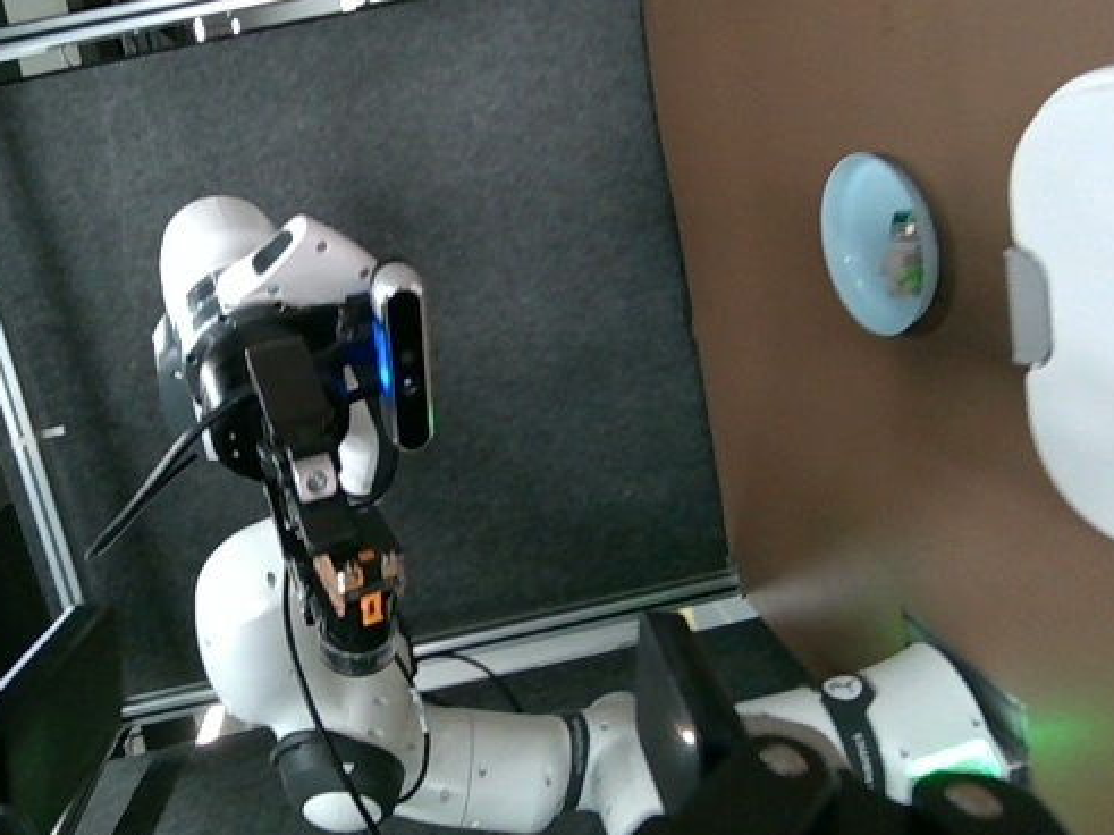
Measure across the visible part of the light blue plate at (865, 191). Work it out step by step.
Actual size ≈ 17.9 cm
Opposite edges: (880, 157), (880, 334)
Size in pixels = 334 − 157 = 177 px
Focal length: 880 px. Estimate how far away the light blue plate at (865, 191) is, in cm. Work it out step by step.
Depth = focal length × actual size / size in pixels = 880 × 17.9 / 177 = 89.0 cm
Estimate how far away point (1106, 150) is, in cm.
39.5
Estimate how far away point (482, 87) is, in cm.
151.1
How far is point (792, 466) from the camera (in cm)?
123.8
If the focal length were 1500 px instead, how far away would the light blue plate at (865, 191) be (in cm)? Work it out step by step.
Depth = focal length × actual size / size in pixels = 1500 × 17.9 / 177 = 151.7 cm
